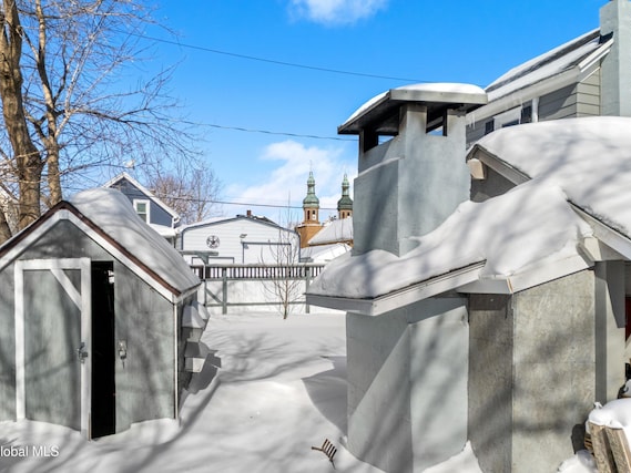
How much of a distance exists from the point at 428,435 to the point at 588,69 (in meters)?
10.4

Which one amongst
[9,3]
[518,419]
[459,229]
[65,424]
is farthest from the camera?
[9,3]

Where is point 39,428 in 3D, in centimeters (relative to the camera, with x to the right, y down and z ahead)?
(-386, 268, 619)

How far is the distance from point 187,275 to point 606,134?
697cm

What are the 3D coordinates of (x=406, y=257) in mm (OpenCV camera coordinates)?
(989, 230, 4966)

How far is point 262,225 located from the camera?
1093 inches

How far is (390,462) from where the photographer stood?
5102mm

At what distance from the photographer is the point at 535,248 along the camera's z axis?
4.18m

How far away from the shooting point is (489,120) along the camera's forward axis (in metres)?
13.8

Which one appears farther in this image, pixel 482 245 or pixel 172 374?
pixel 172 374

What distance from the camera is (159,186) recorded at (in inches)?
1562

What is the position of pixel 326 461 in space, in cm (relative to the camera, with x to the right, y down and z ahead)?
(13, 281, 564)

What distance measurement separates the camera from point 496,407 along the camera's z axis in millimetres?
4417

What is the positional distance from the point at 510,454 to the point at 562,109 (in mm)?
10117

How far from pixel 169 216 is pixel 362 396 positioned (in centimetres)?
2293

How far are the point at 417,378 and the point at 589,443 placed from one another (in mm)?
1558

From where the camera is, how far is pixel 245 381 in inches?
337

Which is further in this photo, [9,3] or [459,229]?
[9,3]

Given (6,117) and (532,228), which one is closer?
(532,228)

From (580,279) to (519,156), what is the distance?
182cm

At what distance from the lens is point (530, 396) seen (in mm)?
4174

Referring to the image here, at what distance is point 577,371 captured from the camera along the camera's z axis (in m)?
4.22

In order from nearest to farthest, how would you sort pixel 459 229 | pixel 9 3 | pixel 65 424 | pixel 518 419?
pixel 518 419 < pixel 459 229 < pixel 65 424 < pixel 9 3
